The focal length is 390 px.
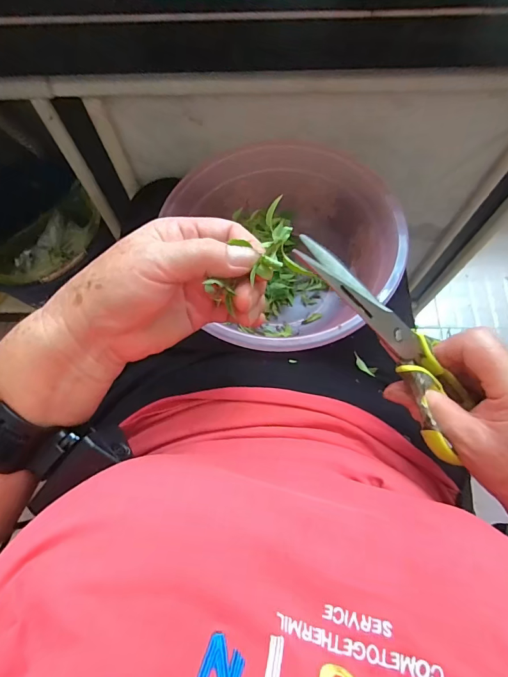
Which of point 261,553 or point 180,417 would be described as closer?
point 261,553

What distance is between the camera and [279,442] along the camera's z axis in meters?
0.278

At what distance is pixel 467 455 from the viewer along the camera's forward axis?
247 millimetres

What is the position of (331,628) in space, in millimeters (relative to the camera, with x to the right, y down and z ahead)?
(33, 125, 166)

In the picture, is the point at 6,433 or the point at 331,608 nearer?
the point at 331,608

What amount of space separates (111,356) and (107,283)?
5.0cm

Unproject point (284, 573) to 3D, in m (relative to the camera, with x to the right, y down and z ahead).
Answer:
(0.014, 0.107, 0.176)

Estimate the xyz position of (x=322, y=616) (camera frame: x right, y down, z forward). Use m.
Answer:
(0.030, 0.122, 0.169)

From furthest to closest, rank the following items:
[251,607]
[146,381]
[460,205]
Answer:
[460,205], [146,381], [251,607]

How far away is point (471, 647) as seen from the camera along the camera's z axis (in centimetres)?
16.5

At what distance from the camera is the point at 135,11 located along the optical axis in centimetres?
31.7

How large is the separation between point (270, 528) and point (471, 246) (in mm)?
722

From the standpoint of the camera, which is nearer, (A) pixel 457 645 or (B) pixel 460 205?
(A) pixel 457 645

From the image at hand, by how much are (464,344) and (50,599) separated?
0.260 metres

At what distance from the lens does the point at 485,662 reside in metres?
0.163

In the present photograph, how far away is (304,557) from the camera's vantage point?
0.183 meters

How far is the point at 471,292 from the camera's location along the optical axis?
1.124 meters

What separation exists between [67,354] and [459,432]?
0.809ft

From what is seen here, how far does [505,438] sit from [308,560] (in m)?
0.141

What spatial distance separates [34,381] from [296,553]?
0.564 ft

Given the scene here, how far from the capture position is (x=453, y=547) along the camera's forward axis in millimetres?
202

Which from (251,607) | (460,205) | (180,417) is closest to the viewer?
(251,607)

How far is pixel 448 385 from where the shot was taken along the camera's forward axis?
28.4cm
